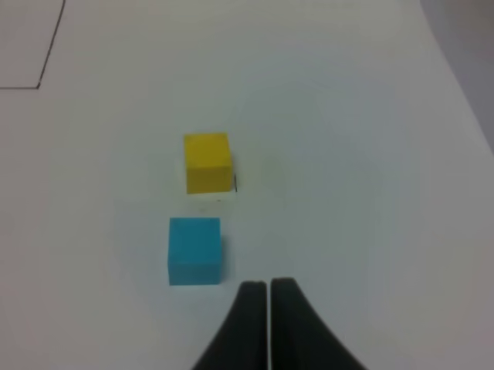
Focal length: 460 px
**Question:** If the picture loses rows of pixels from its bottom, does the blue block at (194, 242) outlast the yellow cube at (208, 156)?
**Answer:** no

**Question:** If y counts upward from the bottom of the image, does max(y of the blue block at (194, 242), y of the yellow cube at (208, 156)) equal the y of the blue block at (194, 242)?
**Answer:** no

